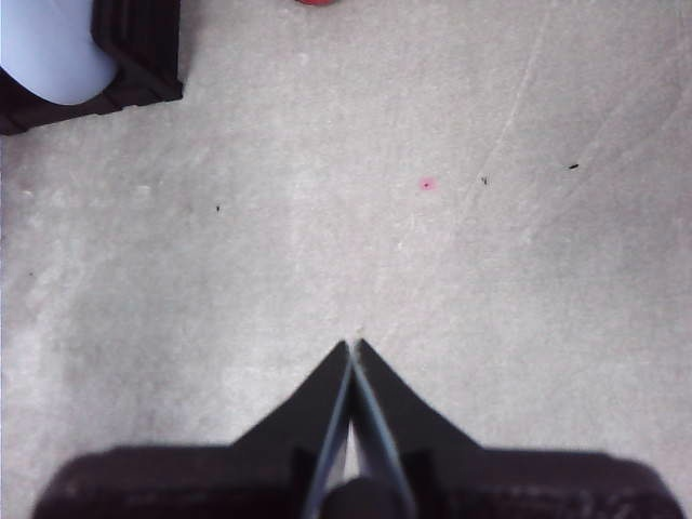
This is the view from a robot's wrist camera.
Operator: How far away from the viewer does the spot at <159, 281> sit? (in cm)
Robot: The depth is 37.8 centimeters.
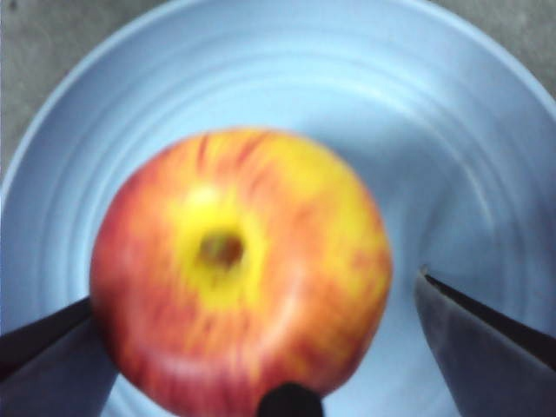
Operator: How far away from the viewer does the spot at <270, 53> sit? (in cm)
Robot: The depth is 14.6 centimeters.
